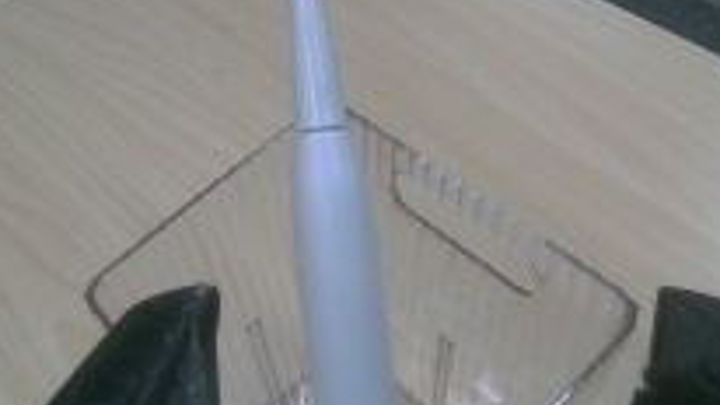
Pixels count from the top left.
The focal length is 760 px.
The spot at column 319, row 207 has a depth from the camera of 209 mm.
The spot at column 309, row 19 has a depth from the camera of 218 mm.
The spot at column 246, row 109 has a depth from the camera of 411 mm.
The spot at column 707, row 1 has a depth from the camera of 1645 mm.
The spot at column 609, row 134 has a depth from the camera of 390 mm.
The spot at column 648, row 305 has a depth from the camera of 314 mm.
